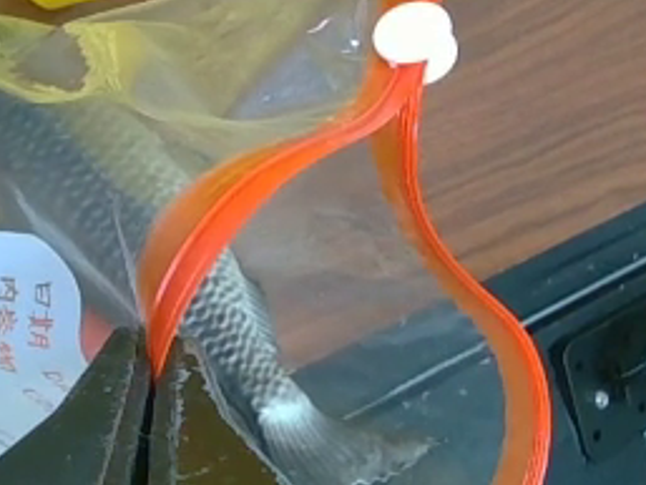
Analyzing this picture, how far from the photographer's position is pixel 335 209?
0.484 meters

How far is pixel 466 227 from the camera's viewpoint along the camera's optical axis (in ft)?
1.699

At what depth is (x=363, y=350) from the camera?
0.491 meters

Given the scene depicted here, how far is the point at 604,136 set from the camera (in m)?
0.582

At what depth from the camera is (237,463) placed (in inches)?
3.88

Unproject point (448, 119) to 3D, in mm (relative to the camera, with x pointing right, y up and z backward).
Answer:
(63, 64, -511)

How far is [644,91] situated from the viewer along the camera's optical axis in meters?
0.605

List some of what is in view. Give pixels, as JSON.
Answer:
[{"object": "zipper", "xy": [280, 182]}]

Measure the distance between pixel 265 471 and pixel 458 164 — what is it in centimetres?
43.0

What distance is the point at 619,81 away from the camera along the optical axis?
590 millimetres

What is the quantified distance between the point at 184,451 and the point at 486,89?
1.476ft

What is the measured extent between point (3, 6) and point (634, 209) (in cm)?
38.9

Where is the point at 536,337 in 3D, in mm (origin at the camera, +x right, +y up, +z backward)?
(112, -50, -539)

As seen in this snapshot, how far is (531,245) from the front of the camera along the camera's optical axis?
547 mm
